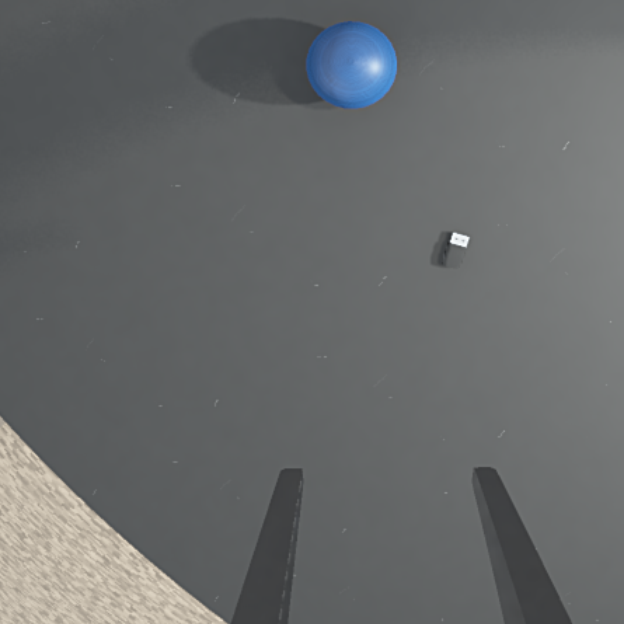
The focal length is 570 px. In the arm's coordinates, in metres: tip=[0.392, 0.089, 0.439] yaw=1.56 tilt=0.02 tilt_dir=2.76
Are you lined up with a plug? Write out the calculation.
Plug: at (455, 251)
Where the gripper would land: (361, 207)
Offset right in the picture: about 0.078 m
Offset up in the picture: about -0.035 m
Picture right, in the arm's axes = (cos(yaw), sin(yaw)) = (cos(1.56), sin(1.56)) = (0.011, 1.000)
Picture up, in the arm's axes = (-sin(yaw), cos(yaw)) = (-1.000, 0.011)
Move = offset right * picture right + offset up * picture up = 0.078 * (0.011, 1.000) + (-0.035) * (-1.000, 0.011) = (0.036, 0.078) m
Goal = tip + move = (0.392, 0.089) + (0.036, 0.078) = (0.428, 0.167) m
Length of the move = sqrt(0.036^2 + 0.078^2) = 0.086 m
Lined up (within 0.02 m)? 0.086 >= 0.02, so no
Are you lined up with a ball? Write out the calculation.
Ball: at (351, 65)
Where the gripper would land: (361, 207)
Offset right in the picture: about -0.008 m
Offset up in the picture: about 0.110 m
Picture right, in the arm's axes = (cos(yaw), sin(yaw)) = (cos(1.56), sin(1.56)) = (0.011, 1.000)
Picture up, in the arm's axes = (-sin(yaw), cos(yaw)) = (-1.000, 0.011)
Move = offset right * picture right + offset up * picture up = -0.008 * (0.011, 1.000) + 0.110 * (-1.000, 0.011) = (-0.110, -0.007) m
Goal = tip + move = (0.392, 0.089) + (-0.110, -0.007) = (0.282, 0.082) m
Length of the move = sqrt((-0.110)^2 + (-0.007)^2) = 0.110 m
Lined up (within 0.02 m)? 0.110 >= 0.02, so no
